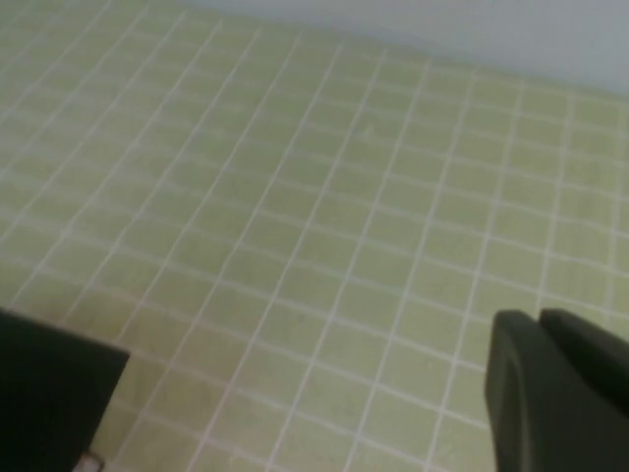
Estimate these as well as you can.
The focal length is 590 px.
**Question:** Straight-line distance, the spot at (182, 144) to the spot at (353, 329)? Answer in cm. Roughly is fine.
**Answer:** Roughly 27 cm in a straight line.

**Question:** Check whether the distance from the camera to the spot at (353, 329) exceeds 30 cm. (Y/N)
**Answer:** Y

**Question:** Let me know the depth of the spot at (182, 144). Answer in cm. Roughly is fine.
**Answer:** The spot at (182, 144) sits about 60 cm away.

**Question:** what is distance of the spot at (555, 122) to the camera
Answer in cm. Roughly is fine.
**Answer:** The camera is 59 cm from the spot at (555, 122).

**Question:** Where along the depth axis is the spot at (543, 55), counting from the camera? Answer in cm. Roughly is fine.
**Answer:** Estimated at 59 cm.

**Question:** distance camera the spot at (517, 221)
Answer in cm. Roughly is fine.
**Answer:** 52 cm or so.

